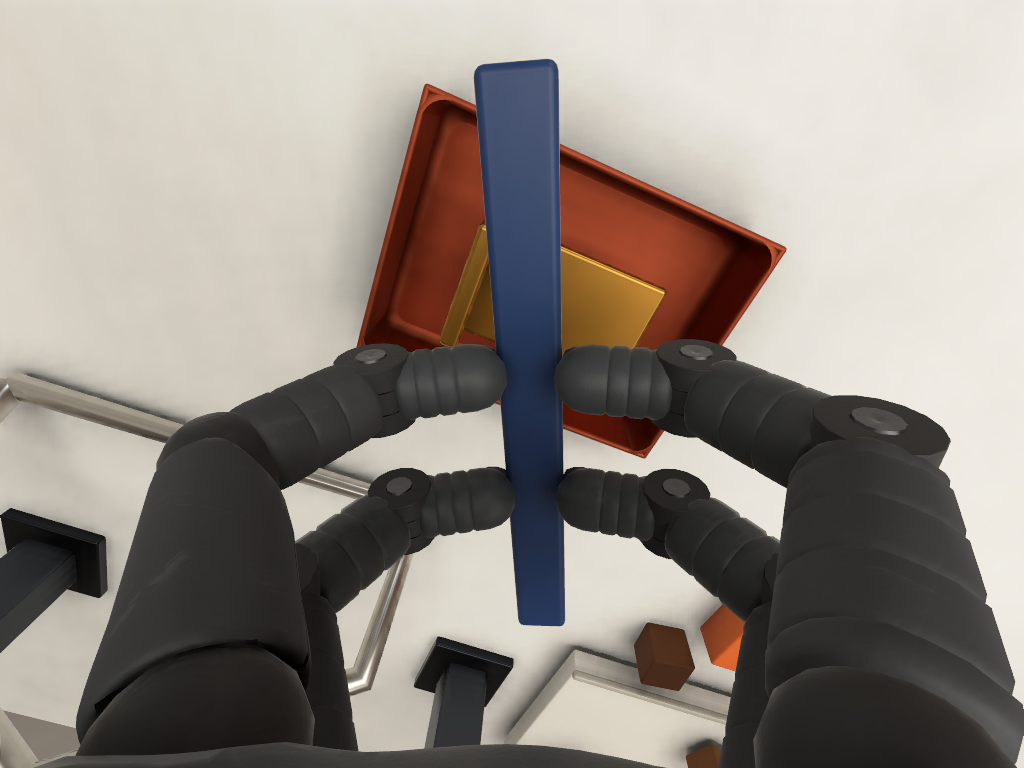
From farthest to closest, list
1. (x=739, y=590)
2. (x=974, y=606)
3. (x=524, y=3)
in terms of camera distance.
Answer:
1. (x=524, y=3)
2. (x=739, y=590)
3. (x=974, y=606)

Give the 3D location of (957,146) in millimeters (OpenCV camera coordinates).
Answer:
(198, -106, 209)

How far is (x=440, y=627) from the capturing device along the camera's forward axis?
0.39 m

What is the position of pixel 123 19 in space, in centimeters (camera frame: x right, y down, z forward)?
(-16.9, -15.9, 20.5)

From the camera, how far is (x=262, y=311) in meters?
0.27

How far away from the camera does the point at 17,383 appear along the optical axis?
0.28m

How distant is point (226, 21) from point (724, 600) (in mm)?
283

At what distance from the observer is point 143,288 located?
26.3 cm

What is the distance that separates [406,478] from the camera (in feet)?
0.40

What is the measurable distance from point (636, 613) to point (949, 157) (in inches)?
13.29

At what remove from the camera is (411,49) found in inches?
8.02

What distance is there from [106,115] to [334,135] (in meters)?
0.11

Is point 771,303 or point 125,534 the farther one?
point 125,534

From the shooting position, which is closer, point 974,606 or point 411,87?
point 974,606

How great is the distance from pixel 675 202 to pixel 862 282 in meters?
0.12

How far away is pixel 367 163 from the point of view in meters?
0.23

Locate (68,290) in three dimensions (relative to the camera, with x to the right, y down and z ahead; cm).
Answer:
(-25.2, -5.3, 26.6)

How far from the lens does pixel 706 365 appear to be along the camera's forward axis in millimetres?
93

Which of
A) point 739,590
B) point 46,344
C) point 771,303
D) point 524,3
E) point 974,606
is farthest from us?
point 46,344

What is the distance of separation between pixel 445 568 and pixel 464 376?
0.29m

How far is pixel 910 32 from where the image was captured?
0.627 ft

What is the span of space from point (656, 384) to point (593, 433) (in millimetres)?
153

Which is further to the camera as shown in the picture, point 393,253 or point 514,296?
point 393,253
